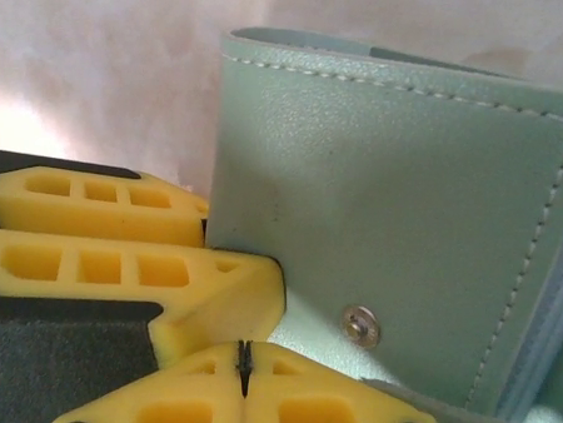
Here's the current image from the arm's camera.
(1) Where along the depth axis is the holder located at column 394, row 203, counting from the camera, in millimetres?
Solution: about 85 millimetres
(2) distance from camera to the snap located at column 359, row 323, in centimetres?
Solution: about 9.8 centimetres
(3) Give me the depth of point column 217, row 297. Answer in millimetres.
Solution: about 90 millimetres
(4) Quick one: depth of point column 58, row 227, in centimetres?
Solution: about 10.8 centimetres
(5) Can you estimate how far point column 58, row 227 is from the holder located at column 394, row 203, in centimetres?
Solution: about 7.3 centimetres
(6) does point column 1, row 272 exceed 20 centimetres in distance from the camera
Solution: no
